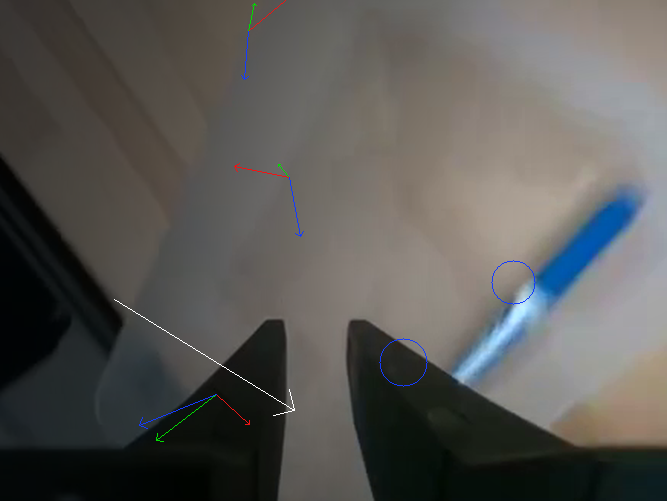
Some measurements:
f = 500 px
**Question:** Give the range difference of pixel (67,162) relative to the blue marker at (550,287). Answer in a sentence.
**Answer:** Compared with the blue marker at (550,287), pixel (67,162) is farther from the lens by 47 millimetres.

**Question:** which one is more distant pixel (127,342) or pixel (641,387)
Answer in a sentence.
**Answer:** From the camera's viewpoint, the farther of pixel (127,342) and pixel (641,387) is pixel (127,342).

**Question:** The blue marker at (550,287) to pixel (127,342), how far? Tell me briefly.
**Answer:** Straight-line distance, the blue marker at (550,287) to pixel (127,342): 224 millimetres.

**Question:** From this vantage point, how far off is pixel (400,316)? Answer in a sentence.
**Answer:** In camera coordinates, pixel (400,316) has a depth of 228 millimetres.

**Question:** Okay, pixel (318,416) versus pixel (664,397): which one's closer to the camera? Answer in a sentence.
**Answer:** Of the two, pixel (318,416) and pixel (664,397), the one nearest the camera is pixel (664,397).

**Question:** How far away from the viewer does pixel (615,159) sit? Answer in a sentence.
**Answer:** Pixel (615,159) appears at a camera distance of 184 millimetres.

